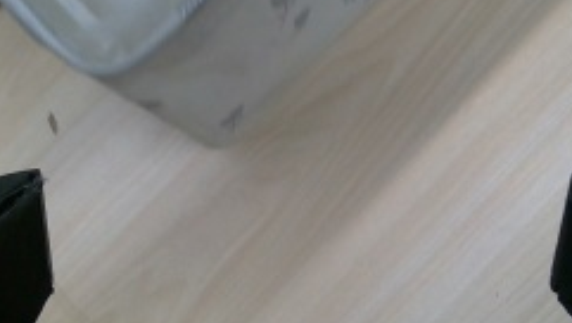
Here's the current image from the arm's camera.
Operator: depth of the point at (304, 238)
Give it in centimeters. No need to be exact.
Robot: Its depth is about 34 centimeters.
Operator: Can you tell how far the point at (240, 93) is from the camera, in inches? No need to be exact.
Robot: Roughly 11 inches from the viewpoint.
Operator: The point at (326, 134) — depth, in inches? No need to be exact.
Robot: 13 inches, roughly.
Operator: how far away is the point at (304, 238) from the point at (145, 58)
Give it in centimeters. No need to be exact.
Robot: My estimate is 21 centimeters.
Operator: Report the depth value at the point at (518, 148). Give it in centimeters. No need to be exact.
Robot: It's about 33 centimeters away.
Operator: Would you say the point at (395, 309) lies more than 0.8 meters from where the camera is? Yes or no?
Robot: no
